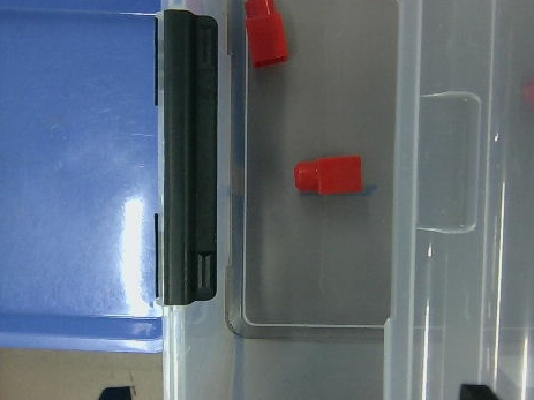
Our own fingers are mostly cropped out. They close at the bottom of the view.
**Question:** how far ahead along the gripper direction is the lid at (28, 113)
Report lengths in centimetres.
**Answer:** Approx. 34.6cm.

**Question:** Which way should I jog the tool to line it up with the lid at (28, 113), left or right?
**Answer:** Left.

